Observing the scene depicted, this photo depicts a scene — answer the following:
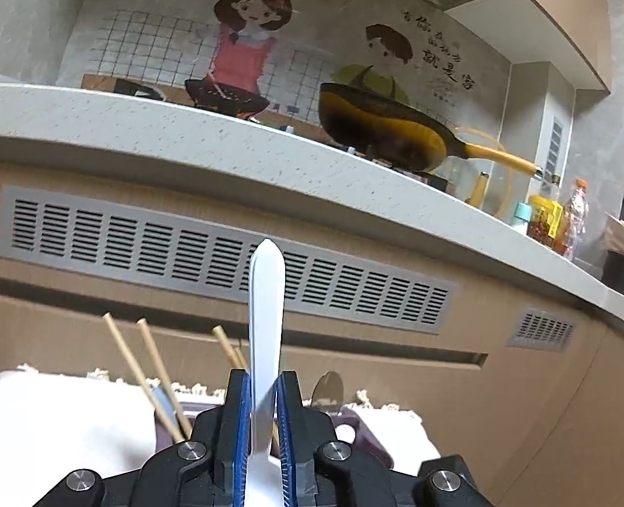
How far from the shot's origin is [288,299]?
1.348ft

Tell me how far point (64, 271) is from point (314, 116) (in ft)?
2.530

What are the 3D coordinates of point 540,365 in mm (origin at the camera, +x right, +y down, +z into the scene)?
(528, 234, 665)

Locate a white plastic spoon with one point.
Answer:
(267,311)

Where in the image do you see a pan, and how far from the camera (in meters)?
(381, 129), 0.614 meters

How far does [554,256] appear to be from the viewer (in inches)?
20.87

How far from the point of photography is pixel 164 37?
73.6 centimetres

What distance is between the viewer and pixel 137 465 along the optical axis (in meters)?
0.272

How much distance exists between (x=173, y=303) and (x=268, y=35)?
781mm

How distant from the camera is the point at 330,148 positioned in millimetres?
353

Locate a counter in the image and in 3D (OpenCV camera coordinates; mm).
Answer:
(142, 118), at (-148, -126, 283)

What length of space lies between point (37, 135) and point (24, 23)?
0.466 metres

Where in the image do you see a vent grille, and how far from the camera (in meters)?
(224, 258), 0.371 meters

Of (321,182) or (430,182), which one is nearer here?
(321,182)

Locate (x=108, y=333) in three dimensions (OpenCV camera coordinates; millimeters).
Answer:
(-227, 89, 351)

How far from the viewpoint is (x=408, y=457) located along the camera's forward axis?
1.373 feet

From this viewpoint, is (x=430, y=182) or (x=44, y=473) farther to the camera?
(x=430, y=182)

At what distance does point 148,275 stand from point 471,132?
1.113 m

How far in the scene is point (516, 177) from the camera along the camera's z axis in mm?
1042

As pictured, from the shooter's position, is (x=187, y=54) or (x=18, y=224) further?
(x=187, y=54)

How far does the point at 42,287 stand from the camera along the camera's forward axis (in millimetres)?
314

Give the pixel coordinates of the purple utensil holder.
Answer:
(367, 445)
